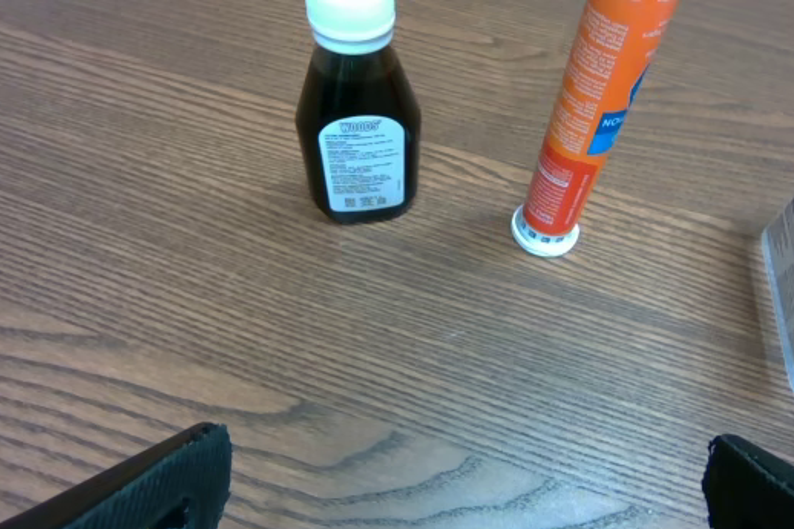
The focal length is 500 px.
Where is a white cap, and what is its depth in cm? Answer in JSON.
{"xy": [353, 23], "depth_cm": 16.7}
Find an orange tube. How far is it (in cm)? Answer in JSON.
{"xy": [623, 25], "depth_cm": 15.3}
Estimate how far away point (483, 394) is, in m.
0.205
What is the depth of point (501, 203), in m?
0.265
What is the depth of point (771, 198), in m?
0.291
